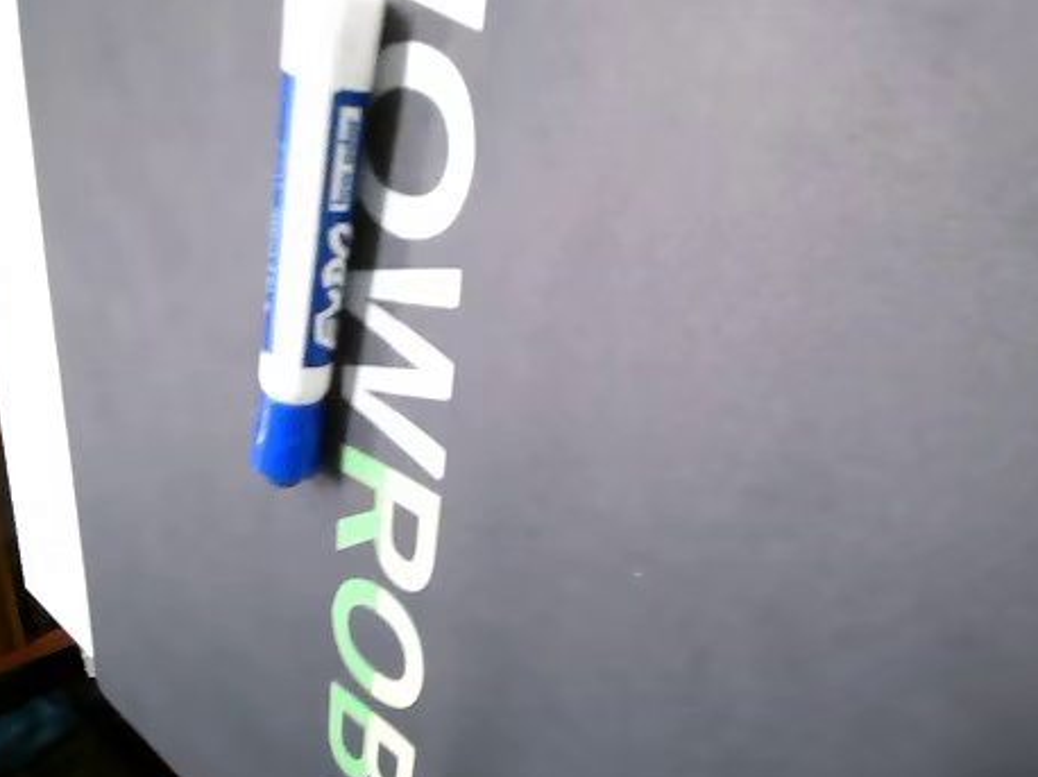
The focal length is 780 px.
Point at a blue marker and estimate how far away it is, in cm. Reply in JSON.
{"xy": [329, 21], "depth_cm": 15.3}
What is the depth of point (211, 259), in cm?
22.8
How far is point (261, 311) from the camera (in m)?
0.219
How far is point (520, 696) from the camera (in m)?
0.194
